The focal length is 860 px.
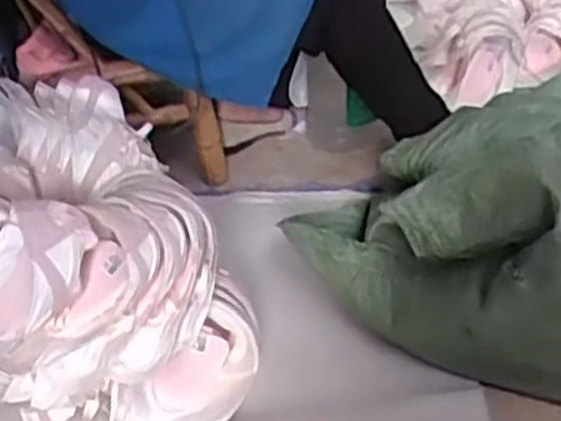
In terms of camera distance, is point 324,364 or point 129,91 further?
point 129,91

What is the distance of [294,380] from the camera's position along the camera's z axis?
1132mm

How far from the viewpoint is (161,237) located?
96.7cm

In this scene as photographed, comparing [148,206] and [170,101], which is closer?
[148,206]

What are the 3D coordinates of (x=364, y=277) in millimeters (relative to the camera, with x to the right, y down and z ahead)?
(118, 95, 1213)

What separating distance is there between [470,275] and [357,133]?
0.68 metres

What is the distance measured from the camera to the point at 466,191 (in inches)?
42.21

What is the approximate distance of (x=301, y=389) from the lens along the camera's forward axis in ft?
3.67

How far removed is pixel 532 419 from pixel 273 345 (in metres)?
0.35

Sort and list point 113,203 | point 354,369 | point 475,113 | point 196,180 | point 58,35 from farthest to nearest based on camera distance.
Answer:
point 196,180 > point 58,35 > point 475,113 > point 354,369 > point 113,203

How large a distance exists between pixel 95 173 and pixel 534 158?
0.57 meters

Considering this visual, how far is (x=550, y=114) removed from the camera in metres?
1.44

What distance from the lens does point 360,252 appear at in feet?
4.08

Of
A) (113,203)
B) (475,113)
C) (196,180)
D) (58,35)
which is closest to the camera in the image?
(113,203)

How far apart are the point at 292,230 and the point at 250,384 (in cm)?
30.4

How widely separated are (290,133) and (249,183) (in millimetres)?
160

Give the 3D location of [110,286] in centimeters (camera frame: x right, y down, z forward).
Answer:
(-19.1, 8.5, 95.8)

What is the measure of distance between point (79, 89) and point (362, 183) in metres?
0.62

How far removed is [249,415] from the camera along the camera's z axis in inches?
42.77

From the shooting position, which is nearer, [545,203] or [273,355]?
[545,203]

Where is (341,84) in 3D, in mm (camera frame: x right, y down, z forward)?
(122, -251, 1738)

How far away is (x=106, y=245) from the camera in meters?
0.98

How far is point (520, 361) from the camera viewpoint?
1051 millimetres
